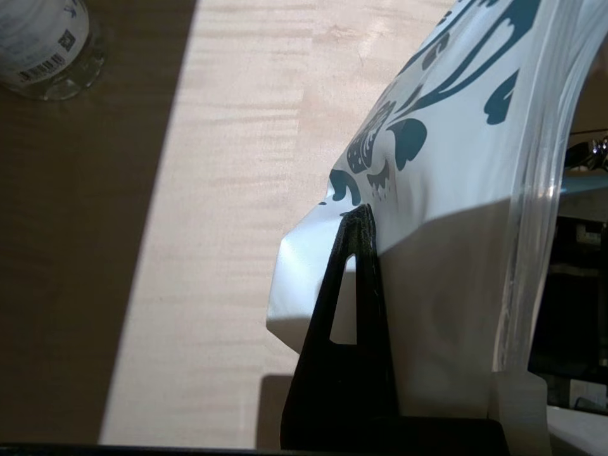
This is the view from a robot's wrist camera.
**Which is closer to where the photo was taken from, the spot at 271,354 or the spot at 41,185?**
The spot at 271,354, it seems.

**Check whether the distance from the camera to the spot at 9,330 exceeds 5.6 in. (Y/N)**
Y.

**I'd like the distance from the camera to the spot at 254,310.**
It's roughly 8.9 in from the lens.

**i need the depth for the spot at 204,139**
That's 10.1 in.

**Give me the difference in range between the spot at 50,203 and the spot at 205,415, the first being farther.**
Roughly 1.7 in farther from the camera.

